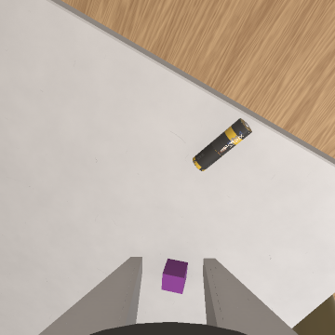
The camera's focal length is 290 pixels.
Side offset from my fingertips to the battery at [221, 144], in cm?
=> right 4.5 cm
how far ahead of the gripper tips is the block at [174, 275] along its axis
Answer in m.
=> 0.194 m
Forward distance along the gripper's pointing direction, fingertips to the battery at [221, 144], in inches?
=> 7.3 in
